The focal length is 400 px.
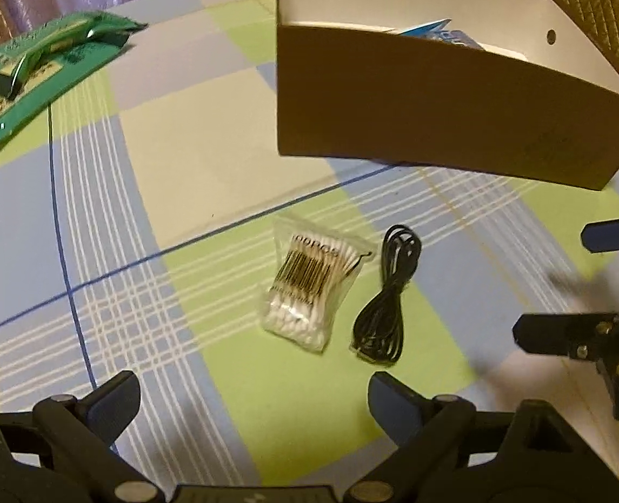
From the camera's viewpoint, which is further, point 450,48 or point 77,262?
point 77,262

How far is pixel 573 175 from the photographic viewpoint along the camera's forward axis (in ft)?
1.060

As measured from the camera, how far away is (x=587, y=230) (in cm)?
20.8

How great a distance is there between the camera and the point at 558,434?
0.244 ft

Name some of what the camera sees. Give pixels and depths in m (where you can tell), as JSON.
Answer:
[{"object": "open brown cardboard box", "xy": [452, 109], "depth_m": 0.271}, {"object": "coiled black cable", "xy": [387, 298]}]

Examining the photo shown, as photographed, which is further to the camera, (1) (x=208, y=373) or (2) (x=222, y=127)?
(2) (x=222, y=127)

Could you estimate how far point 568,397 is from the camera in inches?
9.03

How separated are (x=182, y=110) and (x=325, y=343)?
0.247 m

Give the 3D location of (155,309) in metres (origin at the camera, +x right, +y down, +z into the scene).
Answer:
(-0.098, 0.037, 0.244)

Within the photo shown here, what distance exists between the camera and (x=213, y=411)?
21.4 centimetres

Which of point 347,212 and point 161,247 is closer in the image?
point 161,247

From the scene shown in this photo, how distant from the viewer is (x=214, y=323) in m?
0.243

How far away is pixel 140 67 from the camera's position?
378 millimetres

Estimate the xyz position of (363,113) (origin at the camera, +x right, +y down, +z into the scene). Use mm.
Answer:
(40, -100, 279)

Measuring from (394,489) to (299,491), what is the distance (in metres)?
0.017

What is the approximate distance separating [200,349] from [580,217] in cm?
34.8

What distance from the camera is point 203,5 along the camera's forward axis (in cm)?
46.1

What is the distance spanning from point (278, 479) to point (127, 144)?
0.288 m
